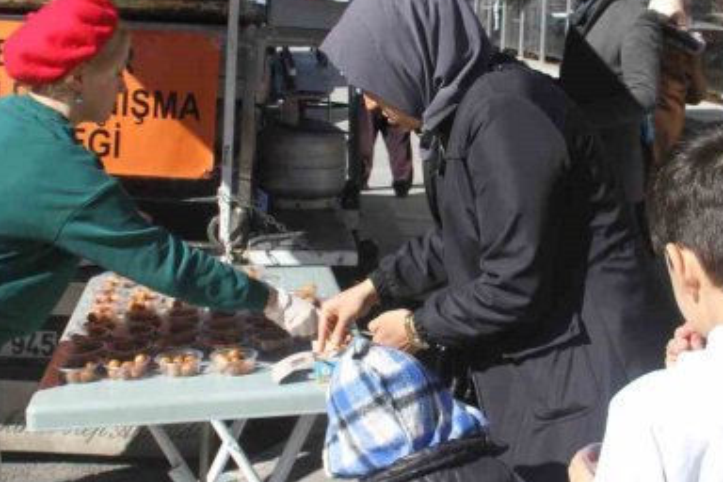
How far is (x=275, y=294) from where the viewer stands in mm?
2751

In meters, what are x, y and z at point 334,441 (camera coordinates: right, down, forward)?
(-0.05, 0.38, 2.21)

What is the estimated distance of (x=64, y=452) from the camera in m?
4.50

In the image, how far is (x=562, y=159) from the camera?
2.22 meters

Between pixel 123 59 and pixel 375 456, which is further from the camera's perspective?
pixel 123 59

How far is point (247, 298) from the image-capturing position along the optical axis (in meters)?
2.68

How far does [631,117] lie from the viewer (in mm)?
5062

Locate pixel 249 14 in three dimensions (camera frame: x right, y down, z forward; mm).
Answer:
(-434, -879, 4603)

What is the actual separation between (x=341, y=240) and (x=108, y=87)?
2.30 metres

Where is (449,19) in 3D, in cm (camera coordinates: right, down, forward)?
(17, -43, 231)

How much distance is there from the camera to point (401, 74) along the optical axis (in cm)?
233

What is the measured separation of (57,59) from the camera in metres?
2.58

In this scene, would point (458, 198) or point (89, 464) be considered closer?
point (458, 198)

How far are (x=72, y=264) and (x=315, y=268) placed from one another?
132cm

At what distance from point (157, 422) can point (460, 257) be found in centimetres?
73

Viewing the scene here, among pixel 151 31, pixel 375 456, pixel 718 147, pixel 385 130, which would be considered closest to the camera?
pixel 718 147

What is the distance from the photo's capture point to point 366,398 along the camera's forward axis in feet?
7.21

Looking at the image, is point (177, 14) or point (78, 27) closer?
point (78, 27)

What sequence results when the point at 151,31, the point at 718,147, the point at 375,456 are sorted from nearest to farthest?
the point at 718,147
the point at 375,456
the point at 151,31

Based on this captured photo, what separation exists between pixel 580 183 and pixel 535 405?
45 centimetres

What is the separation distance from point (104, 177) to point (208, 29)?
2.05 m

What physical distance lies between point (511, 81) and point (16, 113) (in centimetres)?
108

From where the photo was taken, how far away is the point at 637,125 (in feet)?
16.8
